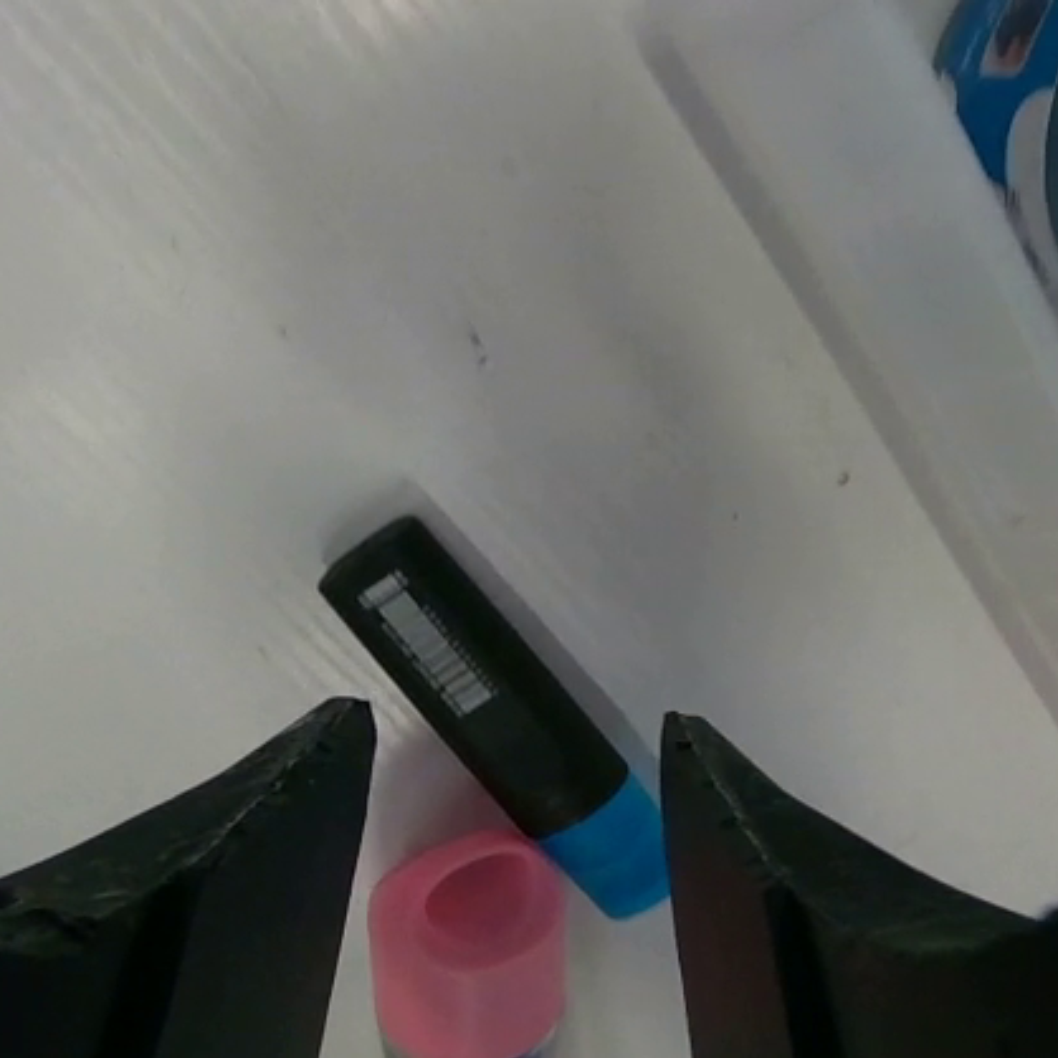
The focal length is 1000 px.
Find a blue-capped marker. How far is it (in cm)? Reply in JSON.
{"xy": [401, 593], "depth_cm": 18.7}
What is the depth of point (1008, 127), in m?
0.136
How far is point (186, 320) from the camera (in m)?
0.172
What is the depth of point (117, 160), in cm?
16.0
